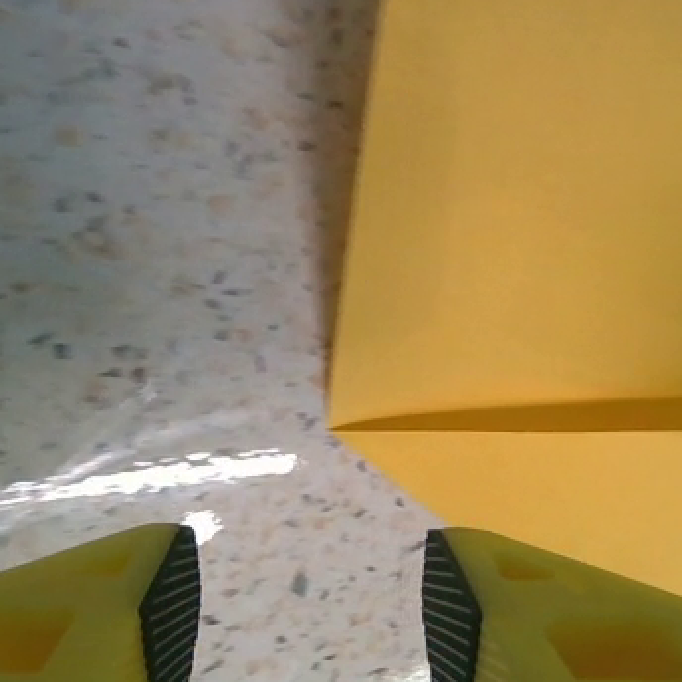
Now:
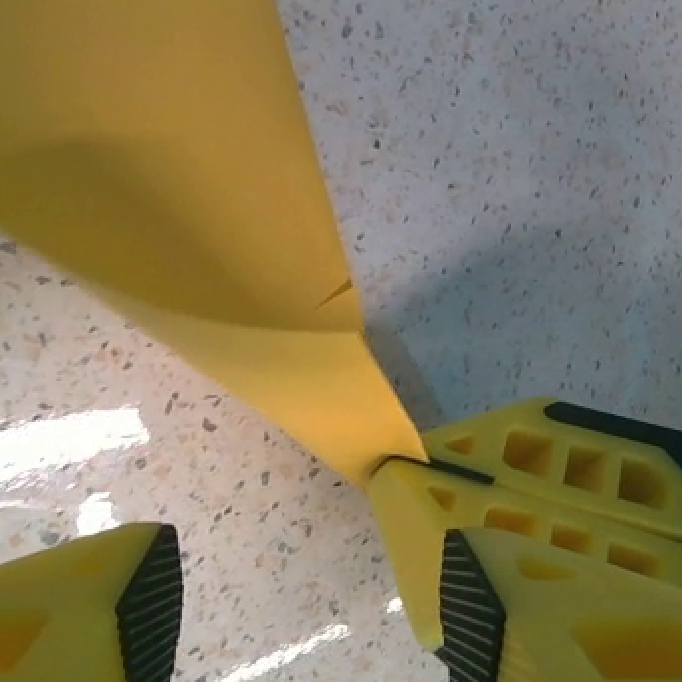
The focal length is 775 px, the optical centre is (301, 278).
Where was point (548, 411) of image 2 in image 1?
moved
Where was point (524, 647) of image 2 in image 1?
on the gripper
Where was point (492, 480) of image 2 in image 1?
moved
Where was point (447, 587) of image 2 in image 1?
on the gripper
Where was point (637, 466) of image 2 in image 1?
out of view
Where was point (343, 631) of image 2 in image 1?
out of view
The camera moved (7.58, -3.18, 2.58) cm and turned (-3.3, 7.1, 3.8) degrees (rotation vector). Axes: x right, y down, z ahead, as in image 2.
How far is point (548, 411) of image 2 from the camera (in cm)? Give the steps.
Same point in image 1: it moved, so can't triangulate
Estimated depth ~ 17.6 cm
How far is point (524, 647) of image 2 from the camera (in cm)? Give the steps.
Same point in image 1: it moves with the camera, so can't triangulate
Estimated depth ~ 6.1 cm
